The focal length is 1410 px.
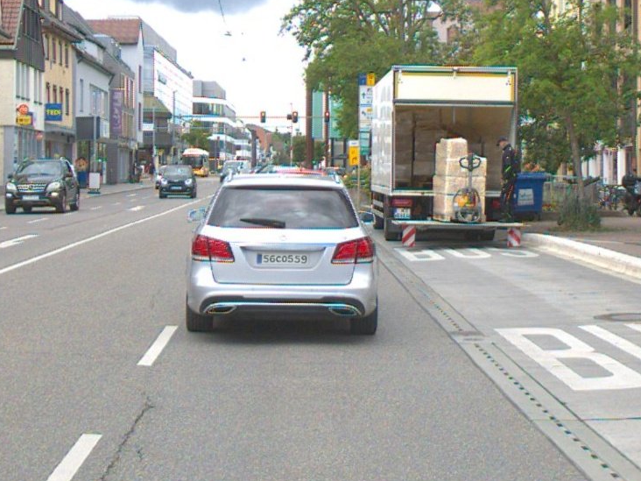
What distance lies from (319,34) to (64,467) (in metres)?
72.8

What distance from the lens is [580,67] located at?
1374 inches

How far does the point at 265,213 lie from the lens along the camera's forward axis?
14385mm

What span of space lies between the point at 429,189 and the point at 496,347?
16660 mm

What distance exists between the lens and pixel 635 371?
1099 cm

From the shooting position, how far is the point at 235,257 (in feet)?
40.5

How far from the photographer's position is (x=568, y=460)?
7769 millimetres

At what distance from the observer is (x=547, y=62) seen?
3437cm

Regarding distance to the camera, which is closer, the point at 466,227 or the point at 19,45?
the point at 466,227

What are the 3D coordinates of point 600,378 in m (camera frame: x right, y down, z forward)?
(2.10, 0.99, 10.74)

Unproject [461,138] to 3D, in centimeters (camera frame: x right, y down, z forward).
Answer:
(337, -231, 3368)

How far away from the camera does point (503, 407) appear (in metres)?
9.57

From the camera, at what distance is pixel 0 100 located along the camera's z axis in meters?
67.9

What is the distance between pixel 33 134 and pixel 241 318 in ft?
207

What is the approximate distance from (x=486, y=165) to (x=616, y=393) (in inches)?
697

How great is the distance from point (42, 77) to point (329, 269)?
2596 inches

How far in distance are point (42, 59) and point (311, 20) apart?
1508 cm

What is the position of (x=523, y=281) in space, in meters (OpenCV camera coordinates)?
(2.75, 0.53, 19.28)

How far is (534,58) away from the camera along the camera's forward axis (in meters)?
33.8
